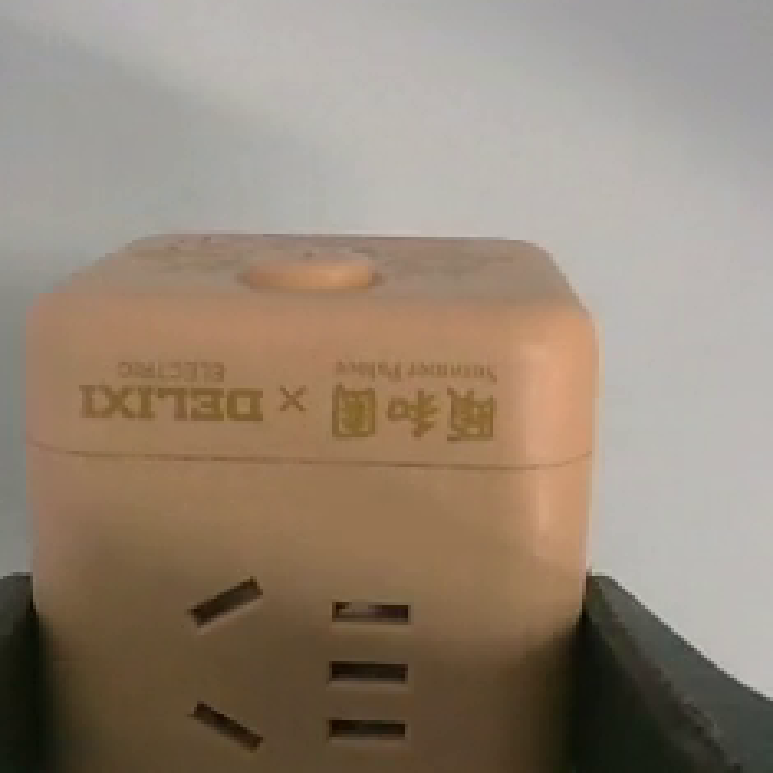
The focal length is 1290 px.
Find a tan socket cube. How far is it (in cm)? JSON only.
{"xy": [310, 534], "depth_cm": 13.2}
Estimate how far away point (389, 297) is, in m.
0.13
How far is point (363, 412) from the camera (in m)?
0.13
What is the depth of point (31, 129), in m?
0.24
